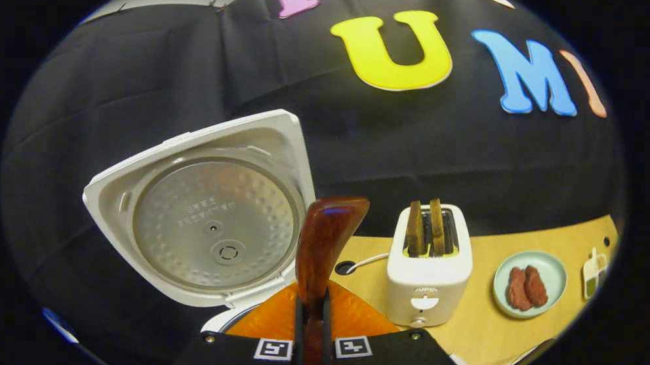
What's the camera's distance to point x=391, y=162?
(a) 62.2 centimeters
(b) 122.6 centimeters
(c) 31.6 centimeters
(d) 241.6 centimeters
a
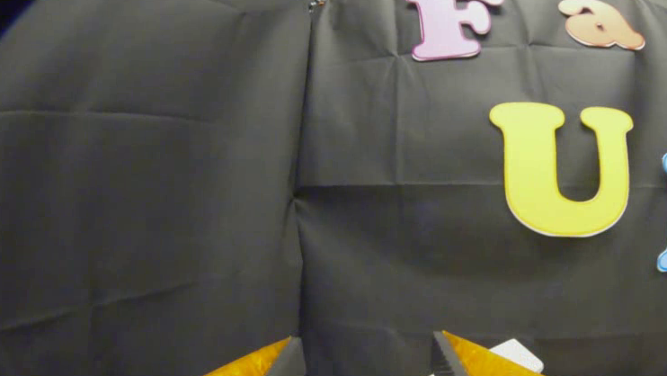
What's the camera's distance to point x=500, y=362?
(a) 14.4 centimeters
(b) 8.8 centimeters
b
